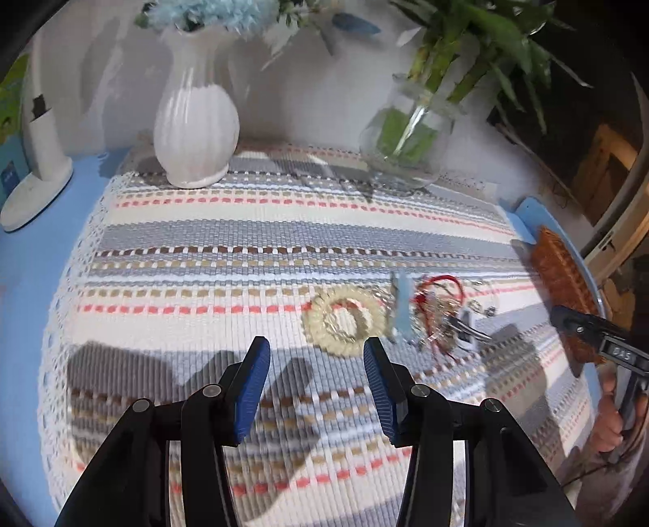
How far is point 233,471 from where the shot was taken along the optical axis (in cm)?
10.9

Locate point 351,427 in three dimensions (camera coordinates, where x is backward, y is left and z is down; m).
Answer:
(-0.144, -0.021, 0.100)

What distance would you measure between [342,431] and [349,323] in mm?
83

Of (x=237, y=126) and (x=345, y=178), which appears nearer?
(x=237, y=126)

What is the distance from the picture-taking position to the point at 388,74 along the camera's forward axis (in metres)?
0.265

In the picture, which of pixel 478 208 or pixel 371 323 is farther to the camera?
pixel 478 208

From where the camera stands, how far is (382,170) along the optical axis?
310mm

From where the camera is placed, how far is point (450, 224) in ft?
1.080

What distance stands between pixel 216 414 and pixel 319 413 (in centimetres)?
9.5

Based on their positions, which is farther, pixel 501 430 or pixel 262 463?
pixel 262 463

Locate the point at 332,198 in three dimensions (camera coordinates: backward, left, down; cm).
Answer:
(-28.2, -1.5, -9.2)

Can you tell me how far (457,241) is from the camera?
307 mm

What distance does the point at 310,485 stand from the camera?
0.115 m

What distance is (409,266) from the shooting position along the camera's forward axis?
0.813 ft

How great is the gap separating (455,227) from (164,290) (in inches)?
14.55

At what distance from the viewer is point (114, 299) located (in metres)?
0.146

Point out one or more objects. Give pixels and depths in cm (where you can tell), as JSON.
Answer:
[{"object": "cream beaded bracelet", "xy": [341, 320]}, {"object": "striped mat", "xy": [243, 227], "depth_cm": 22.1}]

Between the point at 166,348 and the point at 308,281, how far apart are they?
0.122m
